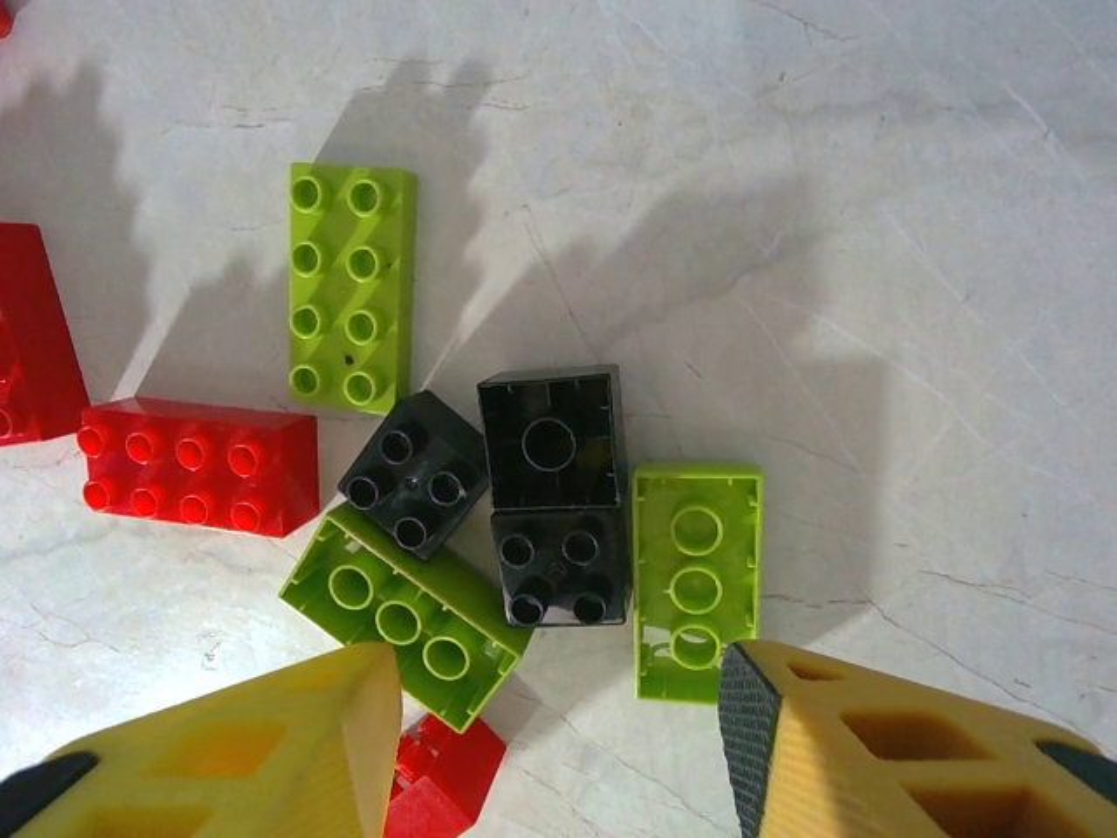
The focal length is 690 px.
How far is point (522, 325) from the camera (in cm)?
18.2
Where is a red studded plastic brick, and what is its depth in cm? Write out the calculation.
Location: (168, 461)
Edges: (84, 453), (316, 479)
Apparent size = sqrt((316 - 84)^2 + (479 - 453)^2) = 233 px
Real size: about 6.4 cm
Depth = focal length * real size / apparent size = 690 * 6.4 / 233 = 19.0 cm
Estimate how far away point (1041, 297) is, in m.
0.156
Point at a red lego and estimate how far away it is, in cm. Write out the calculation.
Location: (44, 397)
Edges: (44, 247), (44, 439)
Apparent size = 439 - 247 = 192 px
Real size: about 5.9 cm
Depth = focal length * real size / apparent size = 690 * 5.9 / 192 = 21.2 cm
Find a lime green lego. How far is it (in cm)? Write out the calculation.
Location: (351, 213)
Edges: (345, 408), (354, 169)
Apparent size = sqrt((354 - 345)^2 + (408 - 169)^2) = 239 px
Real size: about 6.2 cm
Depth = focal length * real size / apparent size = 690 * 6.2 / 239 = 17.9 cm
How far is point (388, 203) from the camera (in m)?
0.171
